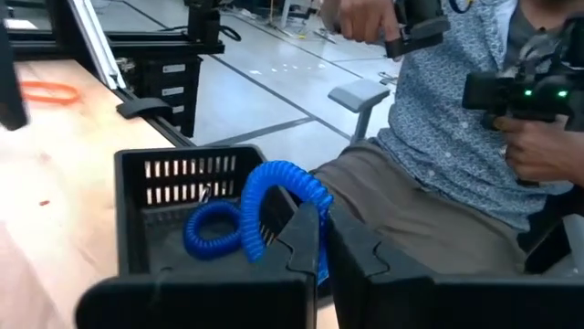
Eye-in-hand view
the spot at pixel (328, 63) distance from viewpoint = 163.0 inches.
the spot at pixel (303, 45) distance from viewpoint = 181.3 inches.
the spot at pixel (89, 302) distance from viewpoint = 1.4 inches.
